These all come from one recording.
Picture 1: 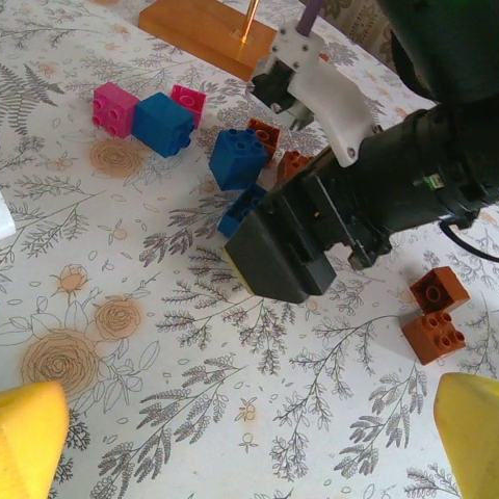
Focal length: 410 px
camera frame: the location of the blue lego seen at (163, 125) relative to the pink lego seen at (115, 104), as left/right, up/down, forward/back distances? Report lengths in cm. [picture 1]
Right by 3.7 cm, down by 1.6 cm, forward by 0.4 cm.
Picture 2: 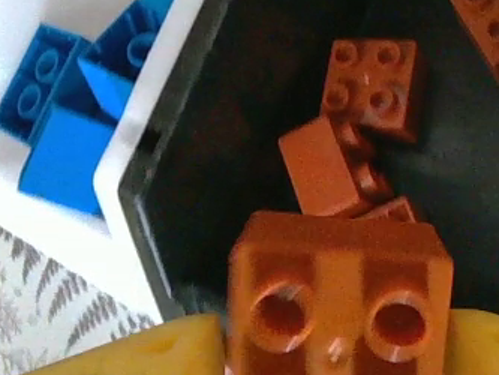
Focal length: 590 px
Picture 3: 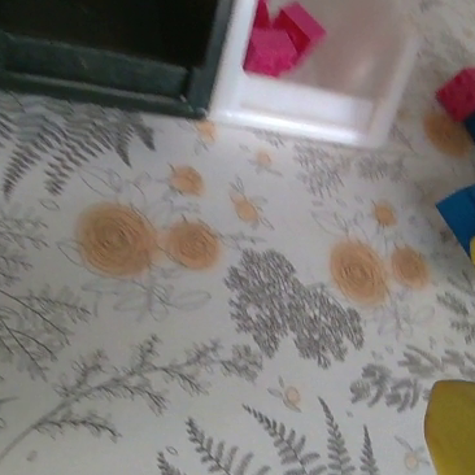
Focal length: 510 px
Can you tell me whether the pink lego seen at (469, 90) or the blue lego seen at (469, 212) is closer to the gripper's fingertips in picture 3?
The blue lego.
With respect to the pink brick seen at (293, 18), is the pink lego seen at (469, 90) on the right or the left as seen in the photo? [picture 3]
Right.
